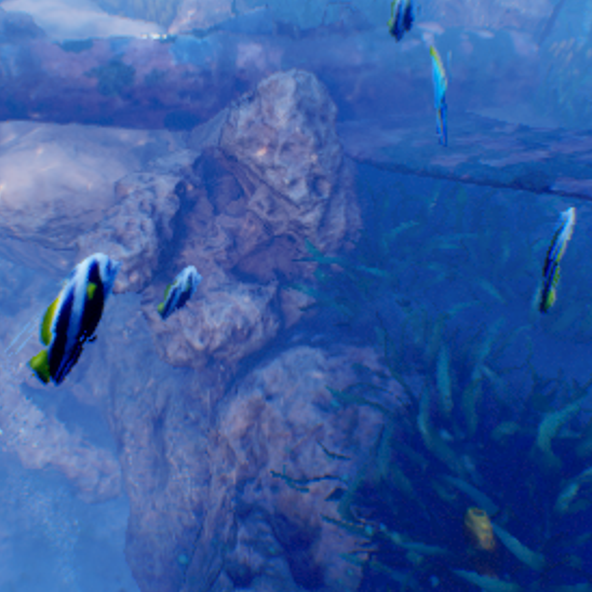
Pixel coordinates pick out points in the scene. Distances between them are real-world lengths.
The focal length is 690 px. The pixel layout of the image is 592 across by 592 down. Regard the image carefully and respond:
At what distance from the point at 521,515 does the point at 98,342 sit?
6.40 meters

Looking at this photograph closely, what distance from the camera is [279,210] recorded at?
316 inches

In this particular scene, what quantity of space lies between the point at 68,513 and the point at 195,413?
22.2 ft

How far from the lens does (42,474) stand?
13.1 meters

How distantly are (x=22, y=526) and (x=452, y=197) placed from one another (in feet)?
34.7

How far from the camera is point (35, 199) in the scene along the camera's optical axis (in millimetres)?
8586

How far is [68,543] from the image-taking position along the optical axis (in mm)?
14701

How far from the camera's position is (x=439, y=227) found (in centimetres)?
894

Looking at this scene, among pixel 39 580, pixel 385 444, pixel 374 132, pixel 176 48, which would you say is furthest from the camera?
pixel 39 580

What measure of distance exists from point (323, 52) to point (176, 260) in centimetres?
389

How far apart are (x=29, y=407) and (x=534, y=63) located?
9.93 meters

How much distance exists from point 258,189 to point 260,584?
4079 mm

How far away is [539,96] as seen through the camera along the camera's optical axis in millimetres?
11431

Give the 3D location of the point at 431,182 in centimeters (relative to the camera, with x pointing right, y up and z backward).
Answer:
(187, 168, -991)

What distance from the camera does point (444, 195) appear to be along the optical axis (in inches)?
364

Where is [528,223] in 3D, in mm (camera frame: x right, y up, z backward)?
(2861, 984, -8956)

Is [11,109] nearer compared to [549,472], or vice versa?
[549,472]

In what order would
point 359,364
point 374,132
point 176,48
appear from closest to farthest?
1. point 359,364
2. point 176,48
3. point 374,132

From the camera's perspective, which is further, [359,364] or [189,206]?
[189,206]

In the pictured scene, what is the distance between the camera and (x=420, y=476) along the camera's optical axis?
21.6ft

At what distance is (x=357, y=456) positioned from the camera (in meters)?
6.87

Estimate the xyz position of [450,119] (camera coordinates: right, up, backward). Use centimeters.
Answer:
(226, 269, -1031)

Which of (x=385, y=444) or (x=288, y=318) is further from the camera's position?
(x=288, y=318)
